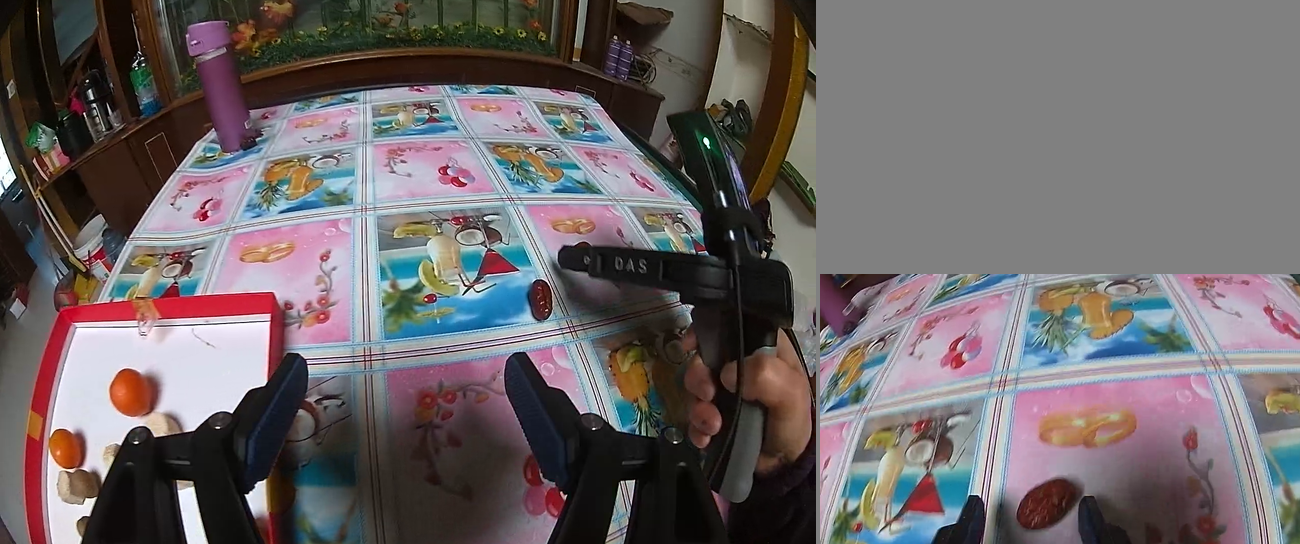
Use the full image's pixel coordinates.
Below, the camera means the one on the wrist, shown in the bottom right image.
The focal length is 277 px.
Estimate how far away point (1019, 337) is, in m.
0.21
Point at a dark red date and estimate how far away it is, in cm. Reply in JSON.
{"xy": [1046, 496], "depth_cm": 13.0}
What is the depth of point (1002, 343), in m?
0.21
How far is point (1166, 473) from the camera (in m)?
0.12
